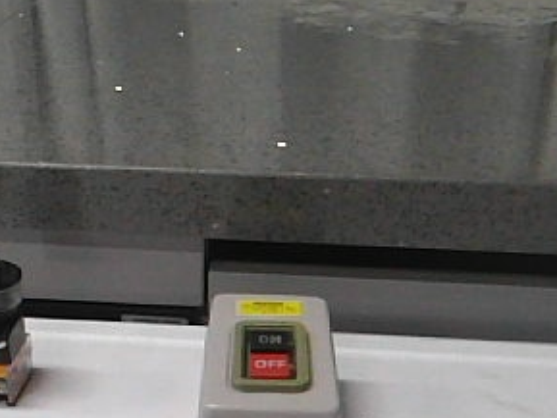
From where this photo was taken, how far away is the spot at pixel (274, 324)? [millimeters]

roughly 433 mm

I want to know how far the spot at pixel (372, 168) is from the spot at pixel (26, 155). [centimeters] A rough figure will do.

roughly 19 cm

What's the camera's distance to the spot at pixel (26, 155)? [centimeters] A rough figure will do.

roughly 51 cm

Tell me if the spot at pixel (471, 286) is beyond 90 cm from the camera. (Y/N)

N

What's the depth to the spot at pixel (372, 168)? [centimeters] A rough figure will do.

roughly 51 cm

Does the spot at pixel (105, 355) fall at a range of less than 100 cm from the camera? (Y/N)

Y

